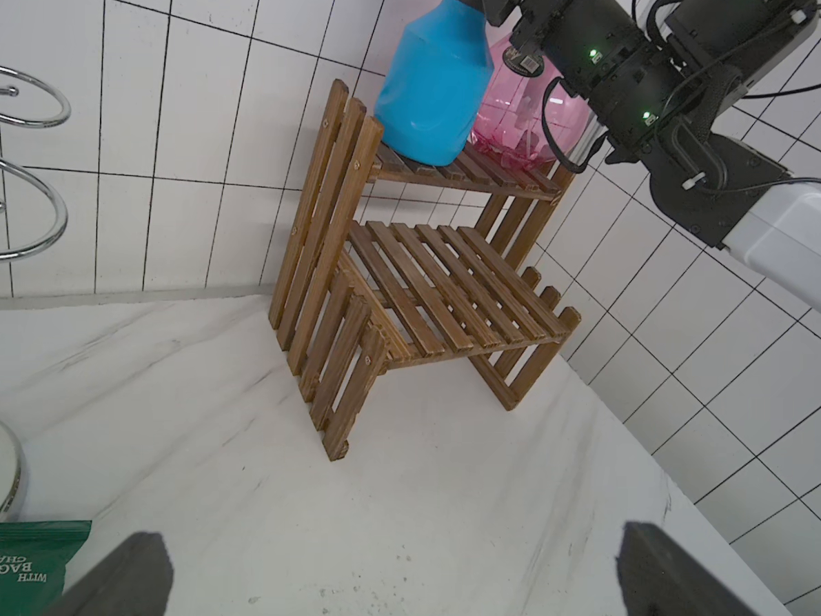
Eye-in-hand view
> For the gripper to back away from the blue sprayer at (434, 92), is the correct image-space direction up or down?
Down
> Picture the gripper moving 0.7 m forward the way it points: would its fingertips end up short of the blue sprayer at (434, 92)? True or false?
False
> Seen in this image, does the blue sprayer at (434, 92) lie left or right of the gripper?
Right
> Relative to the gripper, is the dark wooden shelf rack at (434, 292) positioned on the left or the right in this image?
Right
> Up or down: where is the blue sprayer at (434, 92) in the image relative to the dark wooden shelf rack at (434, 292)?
Up
